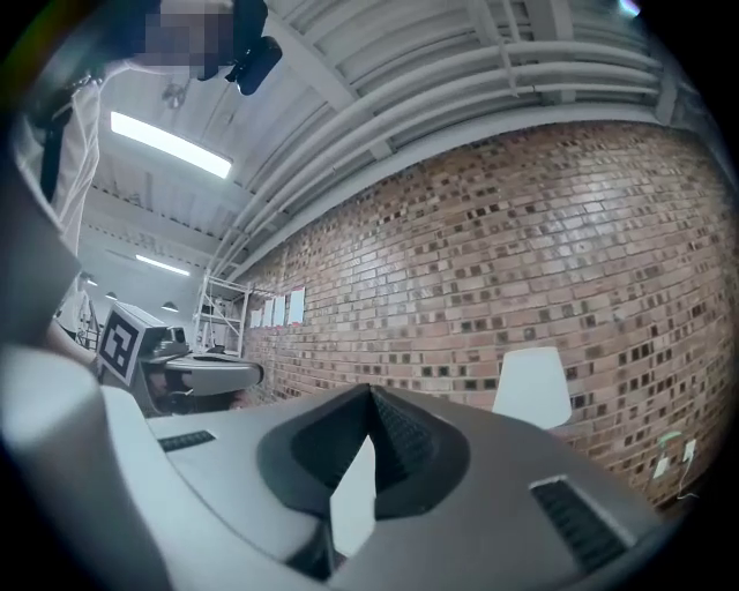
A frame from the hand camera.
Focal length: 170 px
Query: please estimate depth for the surface at [409, 162]
A: 41 inches B: 78 inches
Result: A: 41 inches
Query: How far away from the viewer does the surface at [373, 242] sit?
A: 27 inches B: 42 inches C: 18 inches D: 63 inches
Result: B: 42 inches
Query: Does the camera see the surface at [360, 339] from a shorter distance than the surface at [491, 262]?
A: No B: Yes
Result: A: No
Query: Distance from the surface at [292, 203] to the surface at [491, 262]?
A: 81 inches B: 43 inches C: 23 inches
Result: A: 81 inches
Query: Camera-to-surface at [494, 286] range?
A: 25 inches B: 40 inches C: 65 inches D: 15 inches
Result: A: 25 inches
Query: Determine the distance from the surface at [494, 286] to the surface at [409, 162].
A: 73 inches B: 41 inches
Result: B: 41 inches
Query: The surface at [266, 260] is how far from the camera?
A: 40 inches B: 81 inches C: 162 inches D: 326 inches
Result: B: 81 inches
Query: camera to the surface at [292, 203] distance pls
A: 565 inches B: 72 inches C: 284 inches D: 143 inches
Result: B: 72 inches
